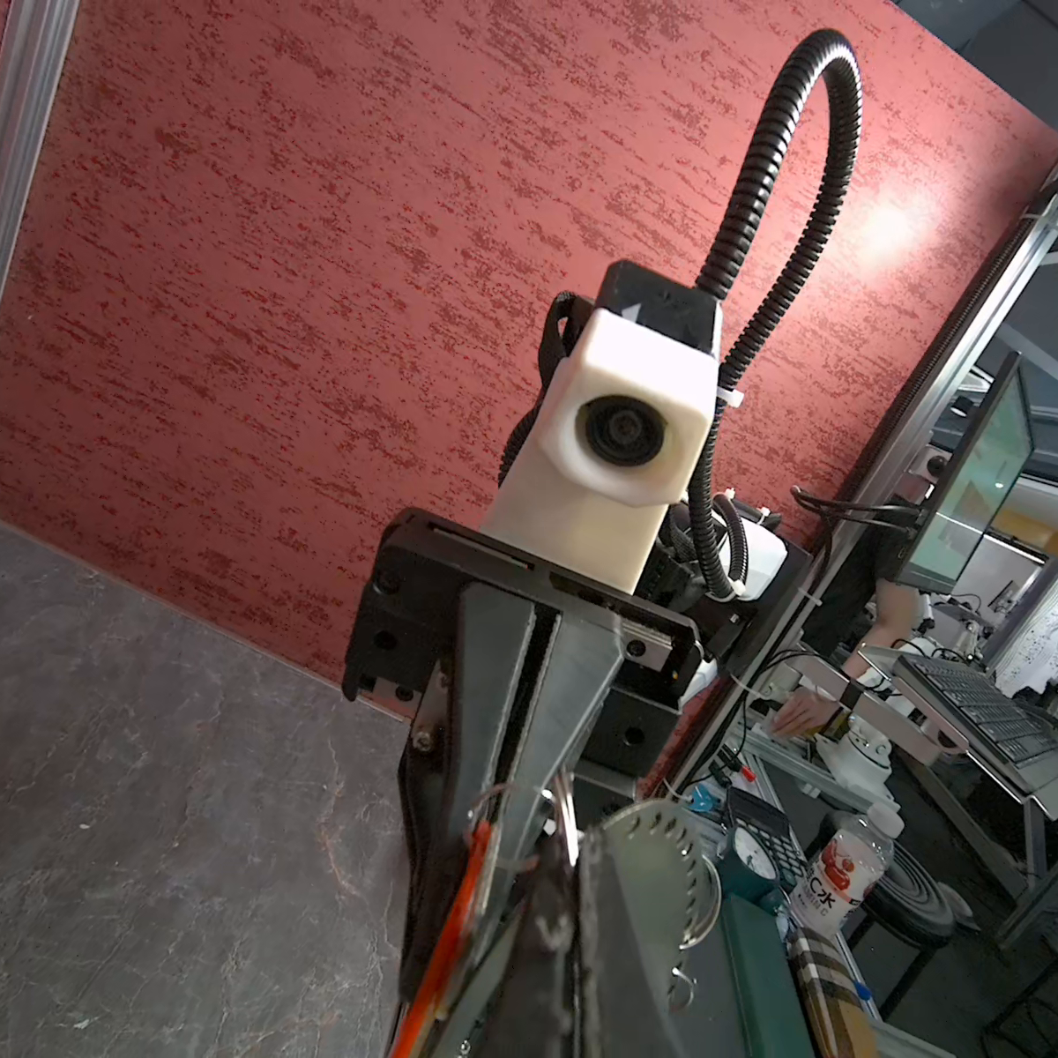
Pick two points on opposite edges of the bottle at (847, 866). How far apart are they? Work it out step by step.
Actual size ≈ 18.1 cm
Edges: (801, 924), (894, 809)
Size in the image = √((894 − 801)² + (924 − 809)²) = 148 px
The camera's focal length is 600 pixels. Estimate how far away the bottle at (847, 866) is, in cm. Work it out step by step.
Depth = focal length × actual size / size in the image = 600 × 18.1 / 148 = 73.4 cm
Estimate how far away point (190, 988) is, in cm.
40.8
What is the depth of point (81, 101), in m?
0.64
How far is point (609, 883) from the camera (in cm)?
8.0
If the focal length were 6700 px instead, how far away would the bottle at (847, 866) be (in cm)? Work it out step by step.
Depth = focal length × actual size / size in the image = 6700 × 18.1 / 148 = 819.4 cm
